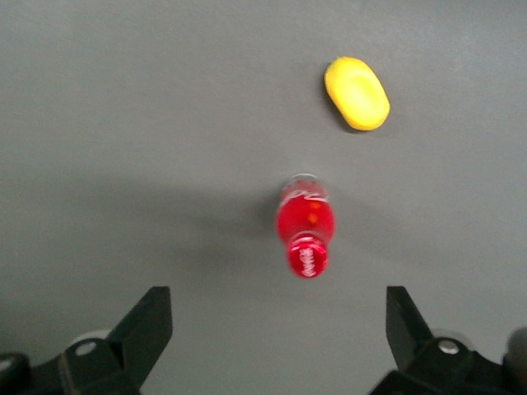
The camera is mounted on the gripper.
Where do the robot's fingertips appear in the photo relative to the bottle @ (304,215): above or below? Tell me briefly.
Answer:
The robot's fingertips appear below the bottle @ (304,215) in the photo.
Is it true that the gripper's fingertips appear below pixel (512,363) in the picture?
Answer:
No.
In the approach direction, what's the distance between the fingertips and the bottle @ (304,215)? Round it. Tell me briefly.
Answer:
5 in.
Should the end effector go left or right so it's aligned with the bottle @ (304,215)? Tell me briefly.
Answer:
The bottle @ (304,215)? right.
